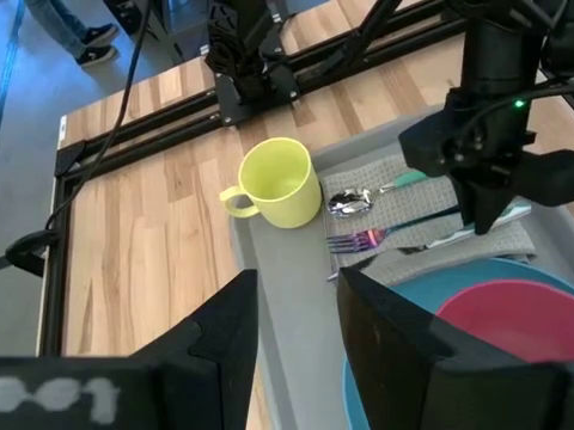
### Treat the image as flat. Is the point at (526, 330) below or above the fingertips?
below

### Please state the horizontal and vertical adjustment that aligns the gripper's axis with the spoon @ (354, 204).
right 99 mm, then down 93 mm

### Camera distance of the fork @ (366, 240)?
approx. 460 mm

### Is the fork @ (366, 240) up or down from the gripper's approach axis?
down

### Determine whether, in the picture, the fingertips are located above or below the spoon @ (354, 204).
below

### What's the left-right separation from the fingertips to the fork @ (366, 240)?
right 108 mm

